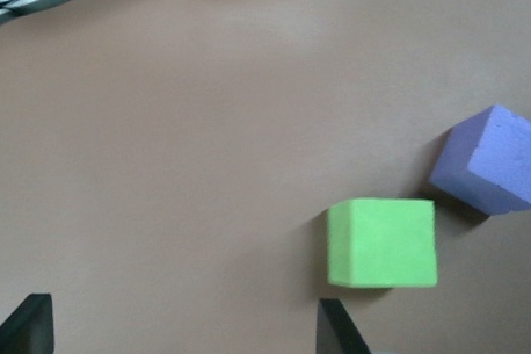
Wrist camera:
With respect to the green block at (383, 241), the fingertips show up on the left side of the frame.
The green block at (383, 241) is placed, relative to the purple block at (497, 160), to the left in this shot.
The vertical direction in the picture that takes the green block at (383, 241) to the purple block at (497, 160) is up.
